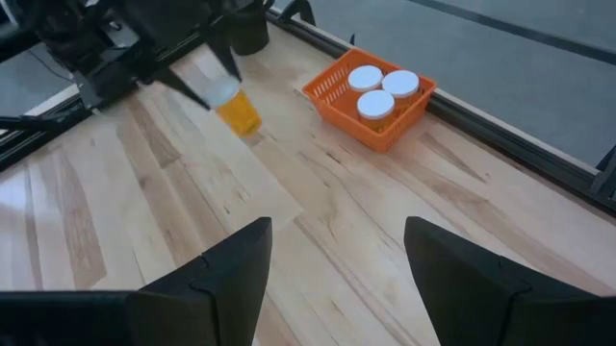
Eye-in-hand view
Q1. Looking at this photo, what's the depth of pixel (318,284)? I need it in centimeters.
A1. 34.9 cm, roughly.

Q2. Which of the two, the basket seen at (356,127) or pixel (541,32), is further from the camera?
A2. Farther: pixel (541,32)

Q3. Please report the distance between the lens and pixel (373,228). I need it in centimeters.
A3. The camera is 37.0 cm from pixel (373,228).

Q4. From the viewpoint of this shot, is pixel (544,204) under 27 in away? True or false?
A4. true

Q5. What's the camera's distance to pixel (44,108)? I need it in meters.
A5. About 0.706 m from the camera.

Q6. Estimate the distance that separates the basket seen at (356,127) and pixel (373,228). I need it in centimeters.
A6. Straight line: 13.3 cm.

